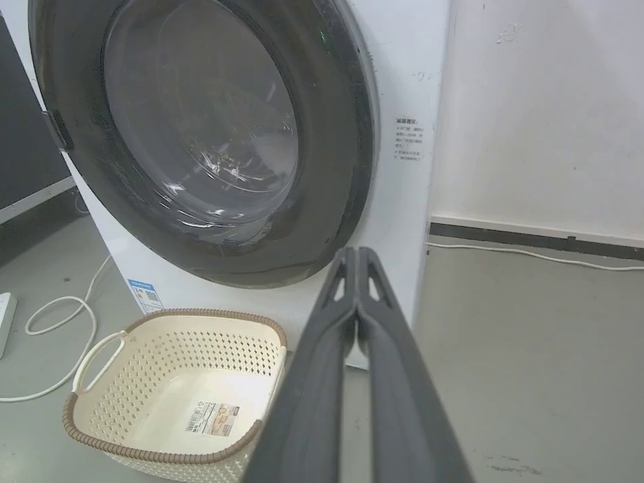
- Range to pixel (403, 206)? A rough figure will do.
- around 40 cm
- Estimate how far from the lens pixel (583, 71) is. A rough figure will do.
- around 65 cm
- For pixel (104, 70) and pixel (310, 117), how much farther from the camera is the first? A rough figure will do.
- around 11 cm
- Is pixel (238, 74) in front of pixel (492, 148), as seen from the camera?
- yes
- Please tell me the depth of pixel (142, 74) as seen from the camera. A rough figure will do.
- around 47 cm
